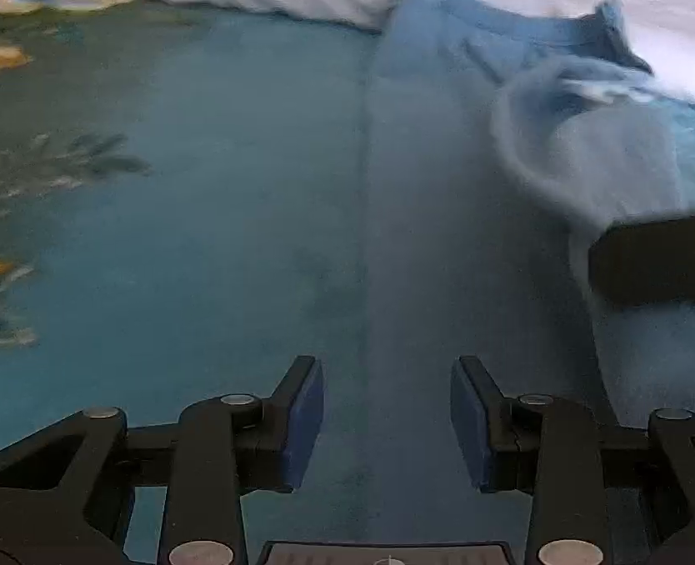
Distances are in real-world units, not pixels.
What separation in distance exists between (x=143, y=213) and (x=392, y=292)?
11.5 centimetres

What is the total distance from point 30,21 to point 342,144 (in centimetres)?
29.7

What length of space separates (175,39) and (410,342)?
0.32 metres

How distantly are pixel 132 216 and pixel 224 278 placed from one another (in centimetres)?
5.7

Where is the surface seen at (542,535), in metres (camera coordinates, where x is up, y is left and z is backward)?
(-0.030, -0.022, -0.066)

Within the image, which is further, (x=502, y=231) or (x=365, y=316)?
(x=502, y=231)

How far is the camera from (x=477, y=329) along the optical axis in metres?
0.25

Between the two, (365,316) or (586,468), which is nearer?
(586,468)

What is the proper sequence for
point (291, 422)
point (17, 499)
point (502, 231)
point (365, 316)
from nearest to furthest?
point (17, 499) → point (291, 422) → point (365, 316) → point (502, 231)

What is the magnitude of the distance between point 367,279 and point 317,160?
9.5 cm

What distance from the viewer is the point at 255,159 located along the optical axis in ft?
1.04

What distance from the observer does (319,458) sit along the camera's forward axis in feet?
0.63

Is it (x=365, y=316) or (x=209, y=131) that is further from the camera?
(x=209, y=131)

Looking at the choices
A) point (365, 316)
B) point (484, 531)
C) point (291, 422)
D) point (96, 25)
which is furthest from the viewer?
point (96, 25)

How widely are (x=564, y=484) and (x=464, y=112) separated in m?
0.36

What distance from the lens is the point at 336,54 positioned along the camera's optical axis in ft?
1.48

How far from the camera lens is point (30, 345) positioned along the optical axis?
198 millimetres

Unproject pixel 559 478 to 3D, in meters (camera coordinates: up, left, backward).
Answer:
(-0.027, -0.028, -0.077)

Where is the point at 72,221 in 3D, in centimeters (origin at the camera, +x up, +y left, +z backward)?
(2.5, 12.1, -25.3)

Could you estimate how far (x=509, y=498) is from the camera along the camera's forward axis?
0.621 ft

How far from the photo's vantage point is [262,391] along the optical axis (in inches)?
8.13

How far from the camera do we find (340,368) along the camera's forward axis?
0.727 feet

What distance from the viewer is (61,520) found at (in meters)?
0.07
